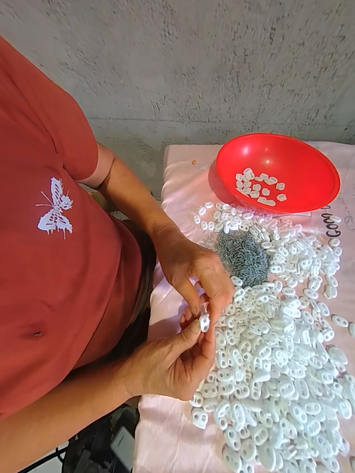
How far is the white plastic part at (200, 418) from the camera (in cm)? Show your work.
Edge pixels: (199, 407), (199, 428)
Real size ≈ 2.8 cm
Apparent size = 428 - 407 = 21 px
Focal length ≈ 170 px
Depth = focal length × real size / apparent size = 170 × 2.8 / 21 = 22.7 cm
